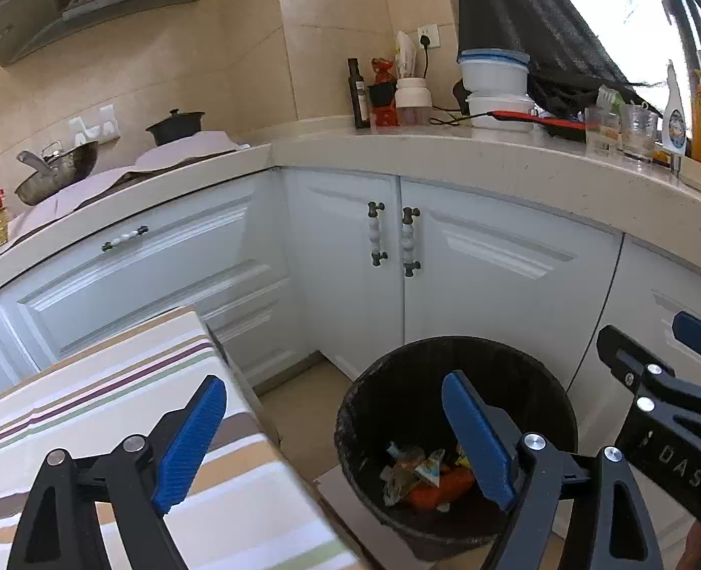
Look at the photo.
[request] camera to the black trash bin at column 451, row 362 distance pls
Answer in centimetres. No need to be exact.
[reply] Roughly 40 centimetres.
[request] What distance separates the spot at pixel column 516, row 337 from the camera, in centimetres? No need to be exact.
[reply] Roughly 40 centimetres.
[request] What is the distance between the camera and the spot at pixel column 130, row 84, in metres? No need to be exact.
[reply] Roughly 0.76 metres.
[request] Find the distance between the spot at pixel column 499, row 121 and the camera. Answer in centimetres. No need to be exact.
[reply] Roughly 57 centimetres.
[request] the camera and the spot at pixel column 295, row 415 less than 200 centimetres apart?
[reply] Yes.
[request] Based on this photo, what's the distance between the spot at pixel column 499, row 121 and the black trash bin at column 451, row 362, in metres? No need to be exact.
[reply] Roughly 0.54 metres.
